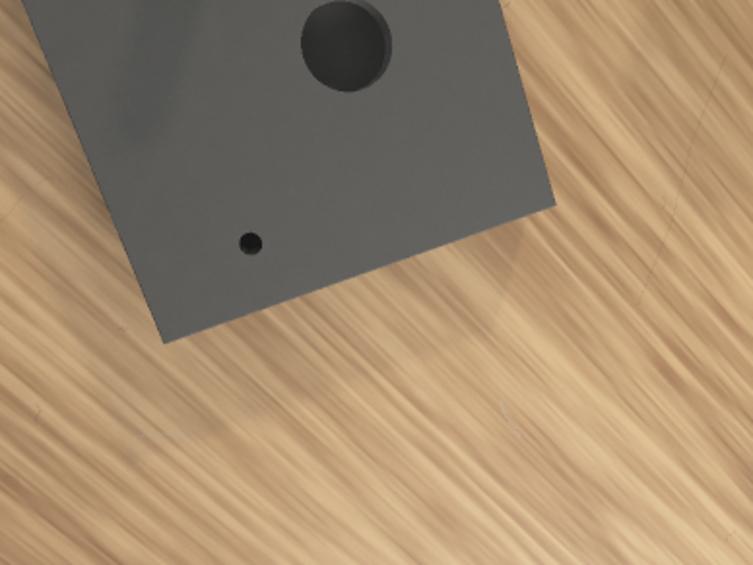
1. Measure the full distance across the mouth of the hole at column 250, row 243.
around 0.6 cm
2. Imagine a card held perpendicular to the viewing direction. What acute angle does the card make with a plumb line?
around 77°
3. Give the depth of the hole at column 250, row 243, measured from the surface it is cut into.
around 1.3 cm
